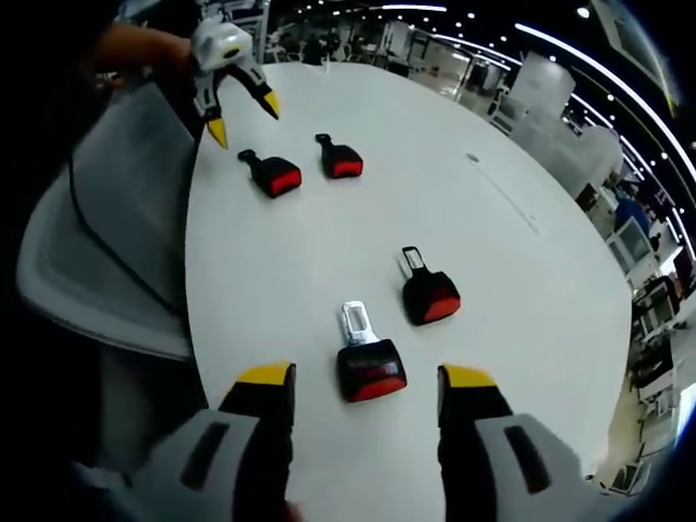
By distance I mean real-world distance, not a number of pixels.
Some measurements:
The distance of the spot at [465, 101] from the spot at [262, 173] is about 5576 mm.
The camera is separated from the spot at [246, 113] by 447 mm.
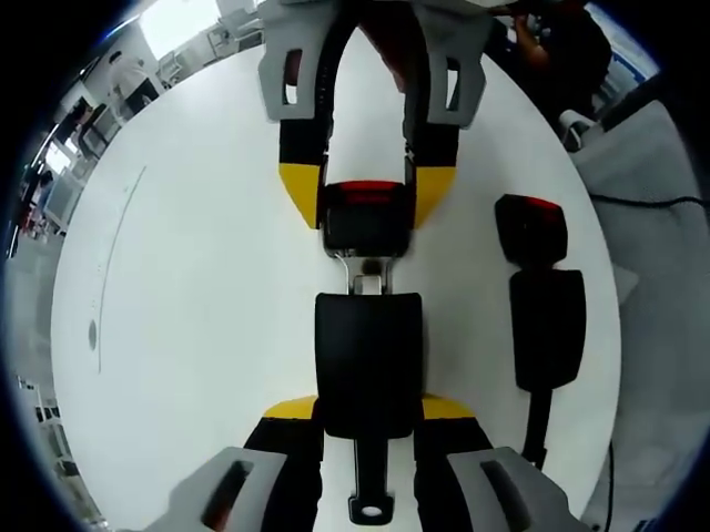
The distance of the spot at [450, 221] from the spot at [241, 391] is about 185 mm.
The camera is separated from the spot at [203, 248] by 155 mm.
